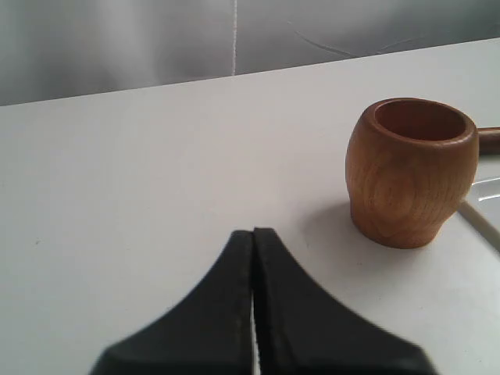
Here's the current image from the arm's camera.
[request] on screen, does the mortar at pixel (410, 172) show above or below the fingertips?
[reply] The mortar at pixel (410, 172) appears above the fingertips in the camera image.
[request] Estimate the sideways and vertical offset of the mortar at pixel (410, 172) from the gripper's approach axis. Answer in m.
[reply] It's 0.113m to the right and 0.026m down in the gripper's frame.
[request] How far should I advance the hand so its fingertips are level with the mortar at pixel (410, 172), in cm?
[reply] Around 15.6cm to go.
